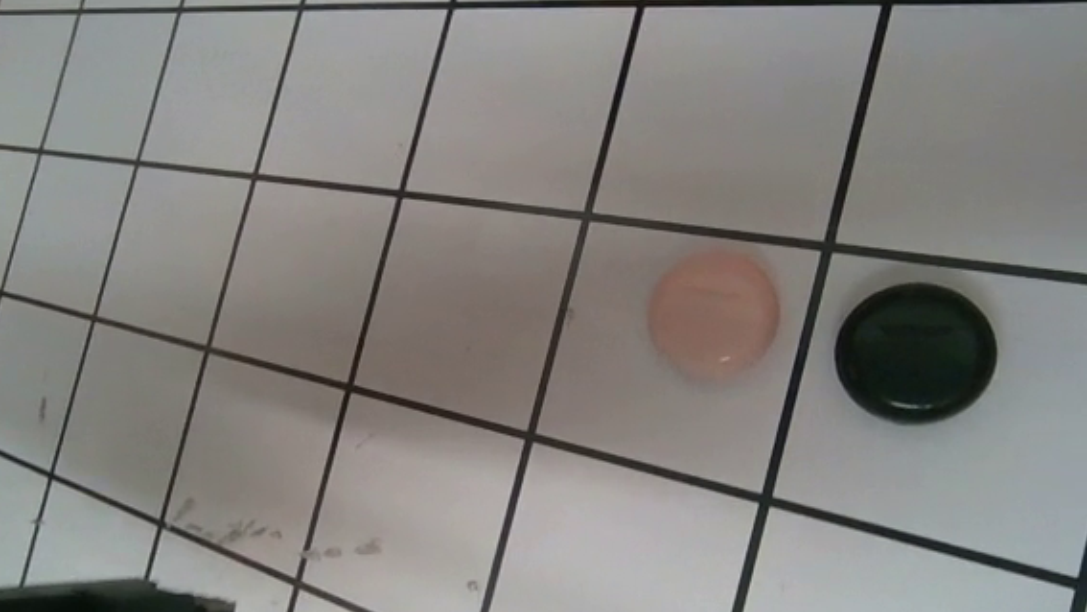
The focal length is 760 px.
**Tell me if the pink case would slide into a 3.6 cm opening without touching the sides.
A: Yes B: No**
B

**From this vantage point, how far off is the pink case?
A: 8.2 cm B: 28.8 cm C: 15.4 cm D: 53.8 cm**
B

